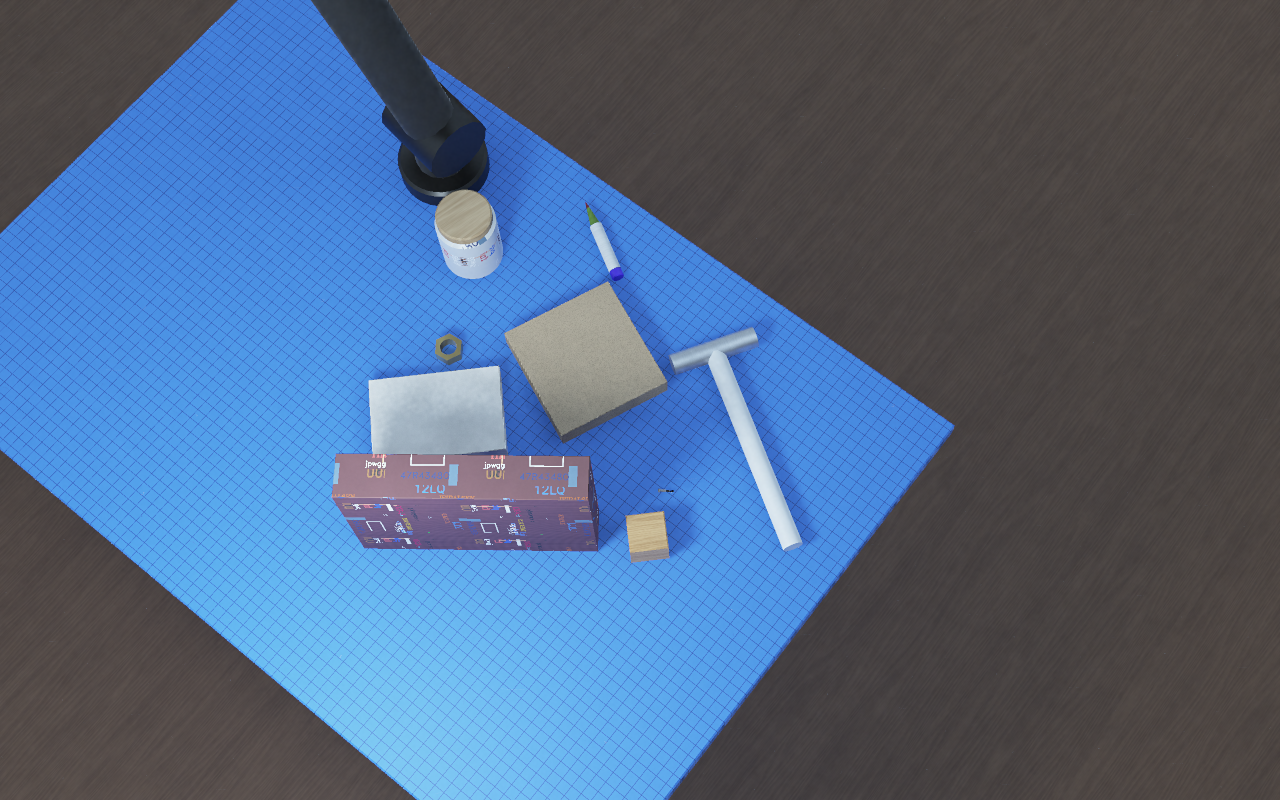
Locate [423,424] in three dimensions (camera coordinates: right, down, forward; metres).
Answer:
(-0.265, 0.030, 2.074)

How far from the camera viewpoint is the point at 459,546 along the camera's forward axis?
6.653ft

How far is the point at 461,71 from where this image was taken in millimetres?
3022

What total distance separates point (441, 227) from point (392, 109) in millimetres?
156

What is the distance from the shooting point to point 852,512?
80.51 inches

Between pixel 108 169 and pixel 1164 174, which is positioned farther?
pixel 1164 174

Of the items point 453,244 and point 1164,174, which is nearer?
point 453,244

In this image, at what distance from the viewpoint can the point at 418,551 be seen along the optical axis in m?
2.04

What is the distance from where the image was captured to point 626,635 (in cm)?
199.8

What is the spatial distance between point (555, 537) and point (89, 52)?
1605 millimetres

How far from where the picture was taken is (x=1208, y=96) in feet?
9.71

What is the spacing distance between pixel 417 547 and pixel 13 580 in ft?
3.27

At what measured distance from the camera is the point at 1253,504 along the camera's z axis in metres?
2.69

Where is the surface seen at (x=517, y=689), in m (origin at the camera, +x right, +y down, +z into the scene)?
(-0.143, 0.338, 1.979)

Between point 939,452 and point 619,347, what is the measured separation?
82.9cm

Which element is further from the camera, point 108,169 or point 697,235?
point 697,235

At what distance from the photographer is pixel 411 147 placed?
2110 millimetres
